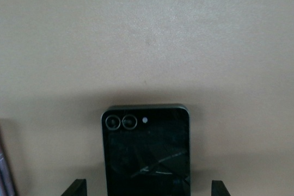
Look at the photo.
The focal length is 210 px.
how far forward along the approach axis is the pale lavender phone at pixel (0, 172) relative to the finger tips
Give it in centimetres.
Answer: 1.2 centimetres
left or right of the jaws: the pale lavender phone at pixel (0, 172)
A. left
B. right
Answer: A.
